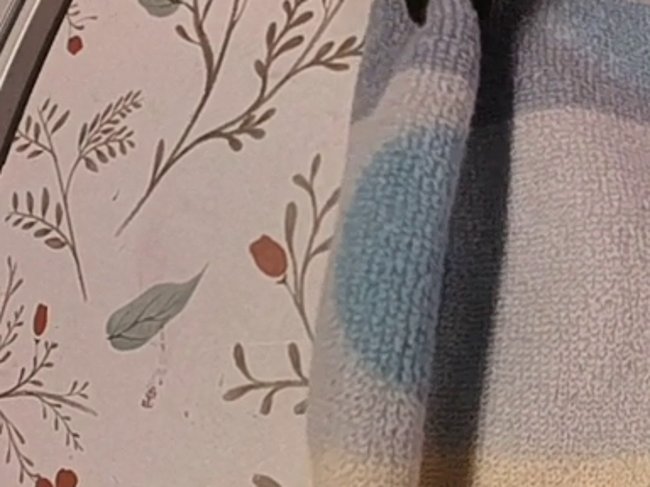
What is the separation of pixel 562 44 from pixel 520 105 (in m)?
0.02

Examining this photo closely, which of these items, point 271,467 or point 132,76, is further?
point 132,76

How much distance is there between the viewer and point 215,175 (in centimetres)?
13.7

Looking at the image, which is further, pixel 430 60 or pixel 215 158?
pixel 215 158

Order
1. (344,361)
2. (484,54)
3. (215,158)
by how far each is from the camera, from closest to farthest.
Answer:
(344,361) → (484,54) → (215,158)

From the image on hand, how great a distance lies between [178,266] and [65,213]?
0.04 metres

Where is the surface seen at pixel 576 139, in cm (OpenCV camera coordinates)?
(4.5, -1.9, 9.7)

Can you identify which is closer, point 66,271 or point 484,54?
point 484,54

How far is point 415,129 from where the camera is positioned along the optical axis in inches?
3.56

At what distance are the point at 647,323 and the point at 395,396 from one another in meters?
0.05

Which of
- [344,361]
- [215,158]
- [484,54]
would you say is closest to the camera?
[344,361]

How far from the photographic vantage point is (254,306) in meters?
0.12

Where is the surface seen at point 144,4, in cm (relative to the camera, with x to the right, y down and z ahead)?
(-5.6, -7.4, 16.2)

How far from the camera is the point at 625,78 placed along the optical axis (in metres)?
0.10

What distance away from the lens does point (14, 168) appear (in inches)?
6.39

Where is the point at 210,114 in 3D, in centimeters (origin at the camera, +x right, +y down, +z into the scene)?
(-2.9, -3.3, 14.2)

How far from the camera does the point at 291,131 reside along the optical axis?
134mm

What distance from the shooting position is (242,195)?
13.3 centimetres

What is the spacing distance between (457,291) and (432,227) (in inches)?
0.65

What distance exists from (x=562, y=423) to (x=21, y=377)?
13.6 cm

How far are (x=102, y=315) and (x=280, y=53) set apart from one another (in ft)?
0.26

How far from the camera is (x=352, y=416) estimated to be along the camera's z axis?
80 millimetres

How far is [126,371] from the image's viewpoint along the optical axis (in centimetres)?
13.2
